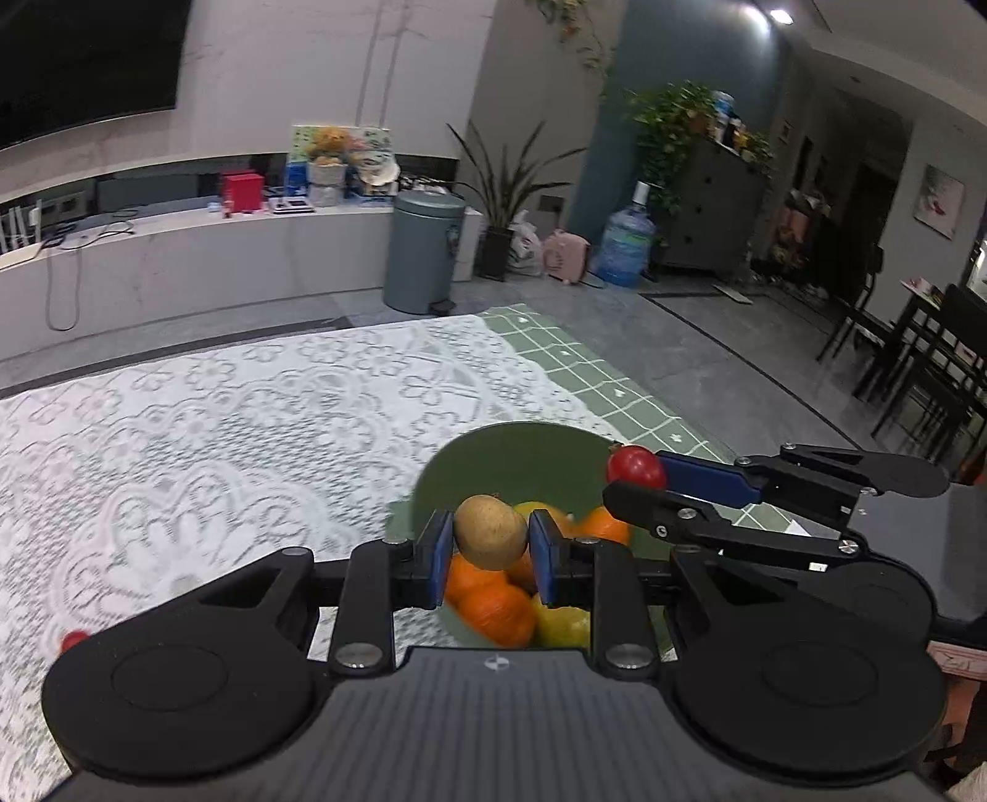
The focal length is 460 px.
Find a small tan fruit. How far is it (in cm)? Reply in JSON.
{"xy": [491, 533], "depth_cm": 14.1}
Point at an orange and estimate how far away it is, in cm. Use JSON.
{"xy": [498, 611], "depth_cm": 22.8}
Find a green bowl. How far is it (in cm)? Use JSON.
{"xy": [549, 463], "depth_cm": 35.3}
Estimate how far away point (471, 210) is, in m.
1.75
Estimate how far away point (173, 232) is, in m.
1.08
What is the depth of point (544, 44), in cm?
160.0
